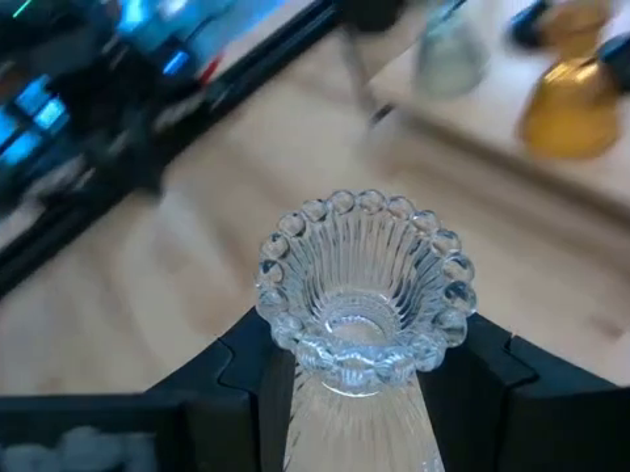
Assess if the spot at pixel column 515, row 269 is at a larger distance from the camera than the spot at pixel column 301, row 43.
no

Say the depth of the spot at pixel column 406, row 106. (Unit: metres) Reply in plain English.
From the lens, the spot at pixel column 406, row 106 is about 0.411 metres away.

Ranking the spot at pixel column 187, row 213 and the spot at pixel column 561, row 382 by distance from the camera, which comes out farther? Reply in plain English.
As for the spot at pixel column 187, row 213 and the spot at pixel column 561, row 382, the farther away is the spot at pixel column 187, row 213.

